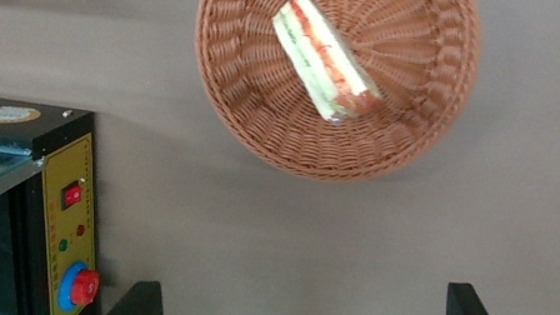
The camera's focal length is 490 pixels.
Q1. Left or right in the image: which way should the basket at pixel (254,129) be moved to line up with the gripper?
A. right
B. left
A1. A

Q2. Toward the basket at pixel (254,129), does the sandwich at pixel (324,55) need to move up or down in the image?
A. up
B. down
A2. B

